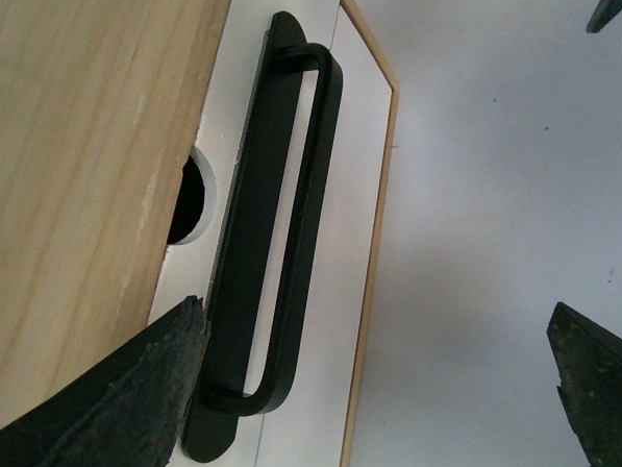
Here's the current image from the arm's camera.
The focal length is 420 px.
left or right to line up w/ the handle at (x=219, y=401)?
Left.

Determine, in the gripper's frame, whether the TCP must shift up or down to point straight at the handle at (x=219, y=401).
Down.

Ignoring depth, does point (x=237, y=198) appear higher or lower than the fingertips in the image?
Higher.

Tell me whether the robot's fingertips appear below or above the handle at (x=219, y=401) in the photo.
Above.

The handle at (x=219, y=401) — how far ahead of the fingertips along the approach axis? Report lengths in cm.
2.6 centimetres.

